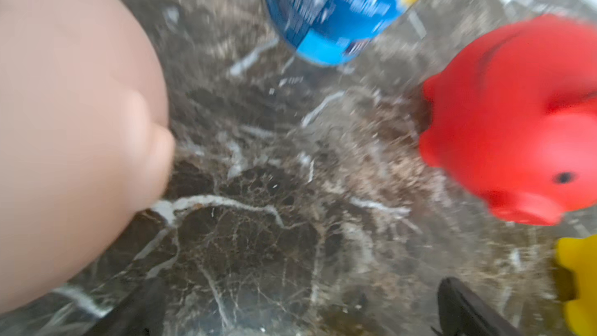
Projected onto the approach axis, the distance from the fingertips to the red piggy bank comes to 2.3 in.
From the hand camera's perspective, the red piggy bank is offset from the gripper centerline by 1.1 in up.
